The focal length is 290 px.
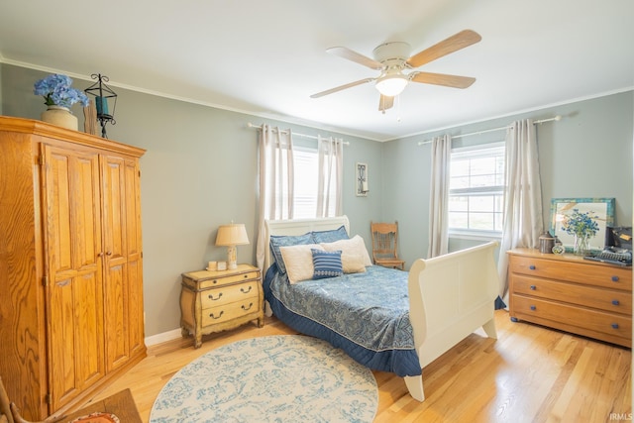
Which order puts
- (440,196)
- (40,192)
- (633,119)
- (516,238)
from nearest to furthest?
(40,192) < (633,119) < (516,238) < (440,196)

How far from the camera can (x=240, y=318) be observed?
10.0 feet

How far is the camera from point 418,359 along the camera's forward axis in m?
2.03

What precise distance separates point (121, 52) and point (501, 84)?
3.27 m

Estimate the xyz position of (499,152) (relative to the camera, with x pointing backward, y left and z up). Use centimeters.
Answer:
(-391, -243, 79)

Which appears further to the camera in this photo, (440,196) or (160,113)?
(440,196)

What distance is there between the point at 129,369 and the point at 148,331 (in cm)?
46

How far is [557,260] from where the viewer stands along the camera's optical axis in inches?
119

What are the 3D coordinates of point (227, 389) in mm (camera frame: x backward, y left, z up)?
(-2178, 663, -1320)

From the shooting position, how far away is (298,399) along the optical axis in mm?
2061

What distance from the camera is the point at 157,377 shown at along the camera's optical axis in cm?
236

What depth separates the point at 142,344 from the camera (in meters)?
2.65

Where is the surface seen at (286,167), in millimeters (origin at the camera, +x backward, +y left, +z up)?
(-3848, 395, 570)

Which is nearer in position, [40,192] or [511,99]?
[40,192]

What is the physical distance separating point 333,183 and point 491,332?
2642mm

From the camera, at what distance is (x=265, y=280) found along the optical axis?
11.3 feet

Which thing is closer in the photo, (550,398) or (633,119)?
(550,398)

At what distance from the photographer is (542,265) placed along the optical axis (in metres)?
3.14

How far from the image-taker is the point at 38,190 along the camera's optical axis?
5.83 feet

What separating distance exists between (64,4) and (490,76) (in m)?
3.12

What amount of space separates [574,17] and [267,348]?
11.0ft

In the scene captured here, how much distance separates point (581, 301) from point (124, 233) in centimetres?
427

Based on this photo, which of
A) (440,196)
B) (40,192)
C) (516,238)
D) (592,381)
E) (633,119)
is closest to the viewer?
(40,192)
